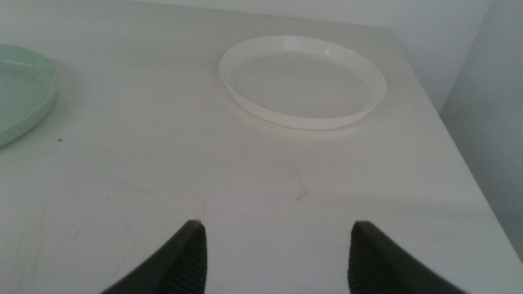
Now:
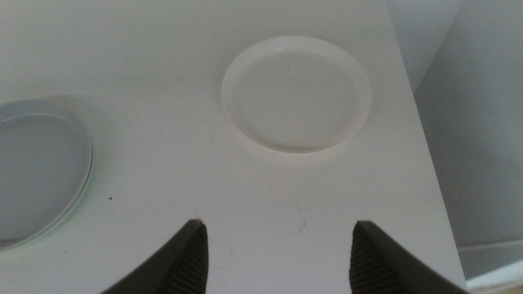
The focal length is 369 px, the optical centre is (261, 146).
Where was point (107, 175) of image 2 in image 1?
[65, 120]
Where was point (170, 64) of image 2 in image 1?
[168, 48]
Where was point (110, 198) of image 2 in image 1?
[60, 140]
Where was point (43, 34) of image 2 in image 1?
[44, 14]
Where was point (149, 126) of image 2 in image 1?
[131, 87]
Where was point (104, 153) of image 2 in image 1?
[69, 102]
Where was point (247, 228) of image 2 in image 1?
[229, 187]
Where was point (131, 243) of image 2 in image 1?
[69, 186]
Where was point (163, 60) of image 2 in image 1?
[161, 45]
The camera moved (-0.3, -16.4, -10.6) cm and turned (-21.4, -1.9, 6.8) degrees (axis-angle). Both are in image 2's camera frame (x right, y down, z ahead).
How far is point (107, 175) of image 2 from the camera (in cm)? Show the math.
Match in image 1: (65, 120)
Lens distortion: small
With the camera's turn undone = (65, 120) rotated by (21.4, 1.9, -6.8) degrees = (53, -1)
Parallax in y = -1 - 175 = -176 px
Pixels from centre = -1 - 146 = -147 px
Depth = (focal length × move down - pixels from centre × move ahead) / parallax = (369 × (-16.4) - (-147) × (-10.6)) / (-176) = (-6051.6 - 1558.2) / (-176) = -7609.8 / (-176) = 43.2 cm
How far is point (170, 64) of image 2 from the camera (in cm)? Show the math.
Match in image 1: (168, 48)
Lens distortion: small
With the camera's turn undone = (168, 48) rotated by (21.4, 1.9, -6.8) degrees = (143, -108)
Parallax in y = -108 - 64 = -172 px
Pixels from centre = -108 - 146 = -254 px
Depth = (focal length × move down - pixels from centre × move ahead) / parallax = (369 × (-16.4) - (-254) × (-10.6)) / (-172) = (-6051.6 - 2692.4) / (-172) = -8744 / (-172) = 50.8 cm
